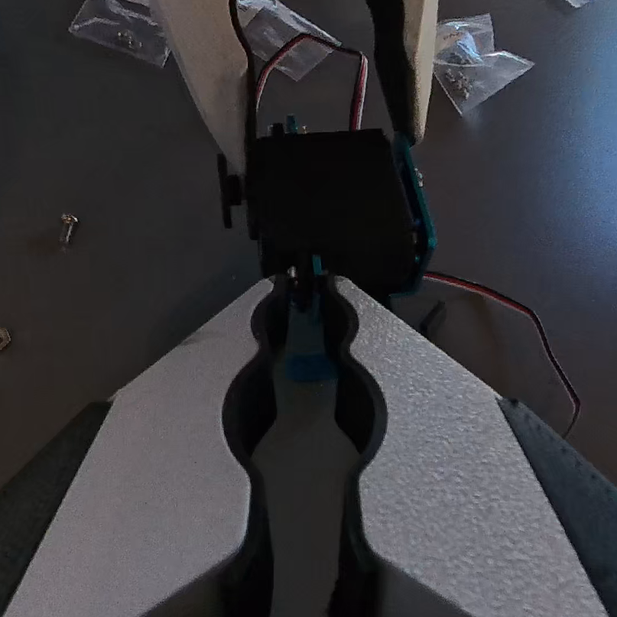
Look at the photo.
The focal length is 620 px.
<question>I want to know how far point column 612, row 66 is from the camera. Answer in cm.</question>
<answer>37</answer>
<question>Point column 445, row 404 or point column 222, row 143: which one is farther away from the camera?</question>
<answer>point column 222, row 143</answer>
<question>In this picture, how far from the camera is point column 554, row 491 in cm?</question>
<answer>8</answer>
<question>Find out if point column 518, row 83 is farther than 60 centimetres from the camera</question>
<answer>No</answer>
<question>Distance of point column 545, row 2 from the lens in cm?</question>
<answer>39</answer>
